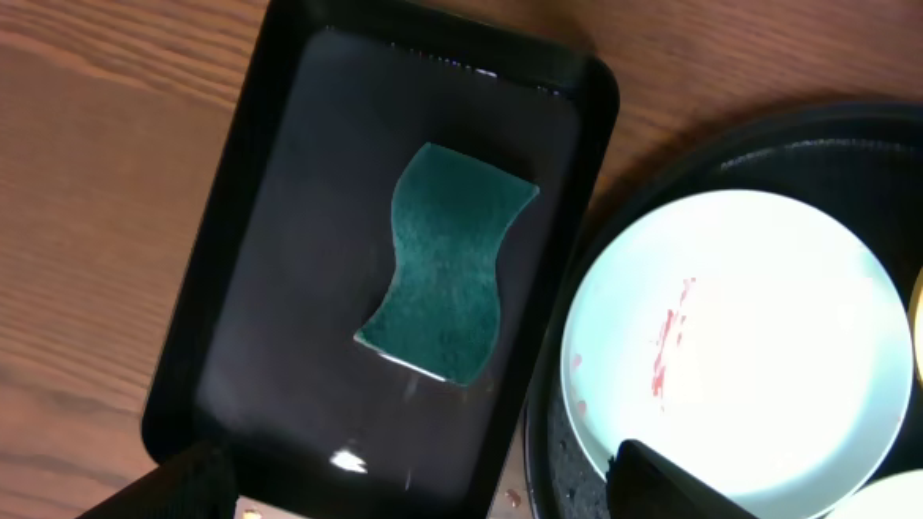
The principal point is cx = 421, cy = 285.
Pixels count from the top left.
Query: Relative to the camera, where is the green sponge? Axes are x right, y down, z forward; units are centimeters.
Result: (1.3, -1.2, 27.0)
